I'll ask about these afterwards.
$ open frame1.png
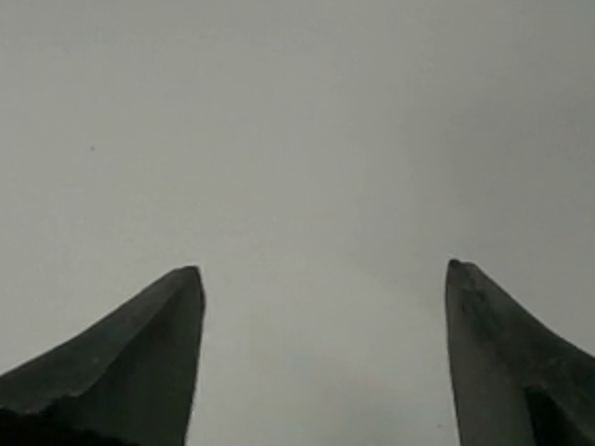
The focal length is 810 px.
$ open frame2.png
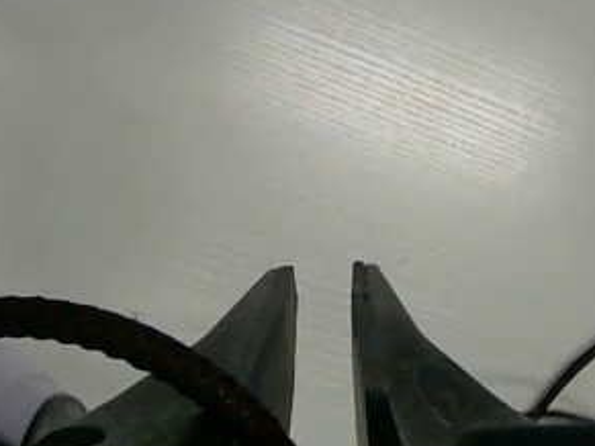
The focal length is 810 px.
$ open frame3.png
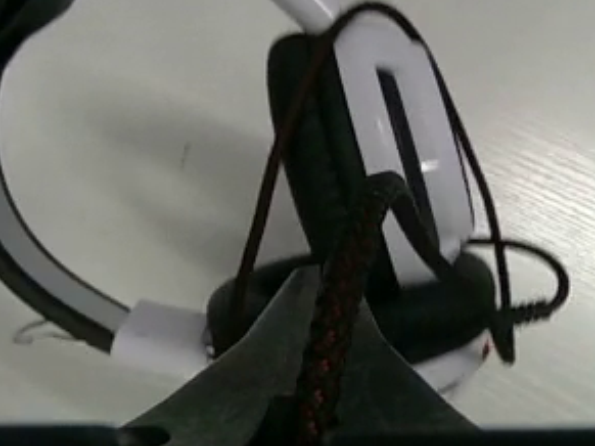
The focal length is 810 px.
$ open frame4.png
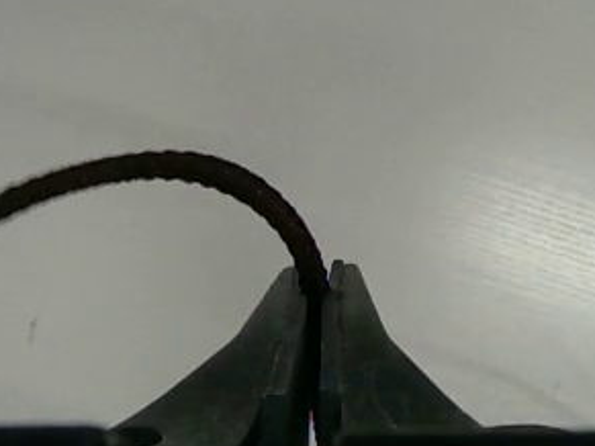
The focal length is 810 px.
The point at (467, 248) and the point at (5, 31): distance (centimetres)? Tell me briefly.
I get 27.0cm.
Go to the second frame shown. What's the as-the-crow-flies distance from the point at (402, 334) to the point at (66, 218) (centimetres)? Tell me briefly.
About 26.7cm.
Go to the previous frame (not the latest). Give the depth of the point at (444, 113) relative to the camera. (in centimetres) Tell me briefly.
The depth is 25.7cm.
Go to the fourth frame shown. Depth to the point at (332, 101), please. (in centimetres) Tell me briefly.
The depth is 40.5cm.
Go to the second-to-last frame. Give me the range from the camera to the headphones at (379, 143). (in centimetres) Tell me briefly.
It's about 24.5cm away.
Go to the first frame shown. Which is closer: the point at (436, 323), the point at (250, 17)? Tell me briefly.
The nearer one is the point at (436, 323).
